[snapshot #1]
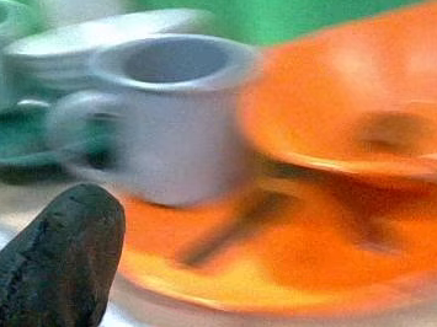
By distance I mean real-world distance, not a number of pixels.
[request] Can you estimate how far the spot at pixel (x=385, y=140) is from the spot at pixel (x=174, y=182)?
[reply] Roughly 13.5 centimetres
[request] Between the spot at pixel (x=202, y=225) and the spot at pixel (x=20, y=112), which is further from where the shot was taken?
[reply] The spot at pixel (x=20, y=112)
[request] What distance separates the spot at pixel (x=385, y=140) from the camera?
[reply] Roughly 30.7 centimetres
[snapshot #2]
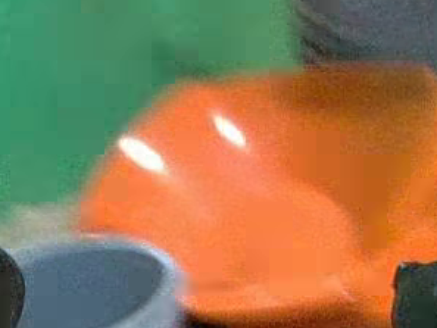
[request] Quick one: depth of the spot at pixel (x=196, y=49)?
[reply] Roughly 41.9 centimetres
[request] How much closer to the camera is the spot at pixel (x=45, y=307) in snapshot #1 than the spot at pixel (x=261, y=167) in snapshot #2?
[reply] 29.5 centimetres
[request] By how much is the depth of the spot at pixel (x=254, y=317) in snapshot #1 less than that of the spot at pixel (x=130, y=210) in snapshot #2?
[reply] 9.5 centimetres
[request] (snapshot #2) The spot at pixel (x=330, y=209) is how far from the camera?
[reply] Roughly 33.7 centimetres
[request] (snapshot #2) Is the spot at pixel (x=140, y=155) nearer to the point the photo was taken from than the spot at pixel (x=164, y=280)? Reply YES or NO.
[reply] NO
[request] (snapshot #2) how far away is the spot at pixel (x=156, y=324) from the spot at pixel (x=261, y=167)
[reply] Roughly 18.3 centimetres
